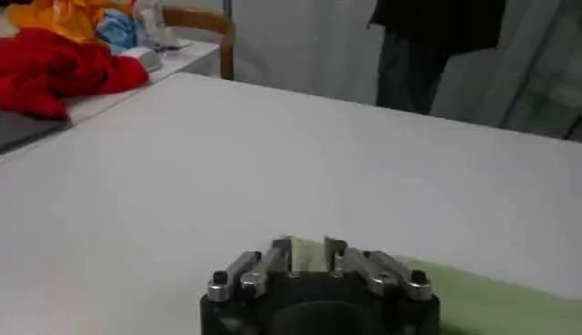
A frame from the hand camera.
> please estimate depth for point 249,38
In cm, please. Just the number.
180.5
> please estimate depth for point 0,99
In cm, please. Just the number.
41.0
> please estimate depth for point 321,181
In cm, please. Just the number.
38.5
